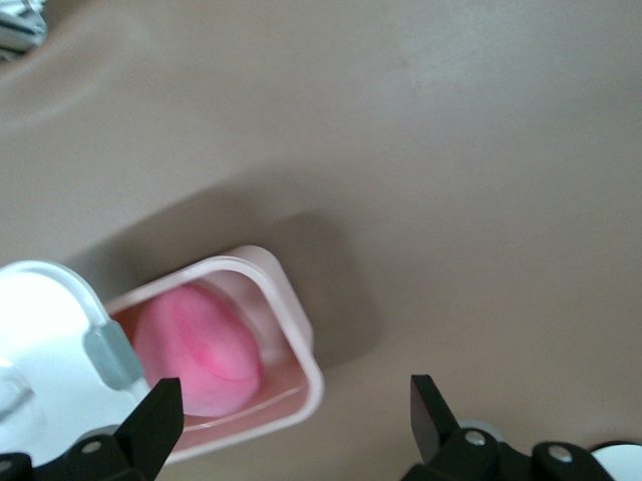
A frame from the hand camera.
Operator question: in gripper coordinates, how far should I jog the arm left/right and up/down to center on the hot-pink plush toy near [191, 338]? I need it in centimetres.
15.2 centimetres left and 9.8 centimetres down
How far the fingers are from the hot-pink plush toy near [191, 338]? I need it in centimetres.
36.2 centimetres
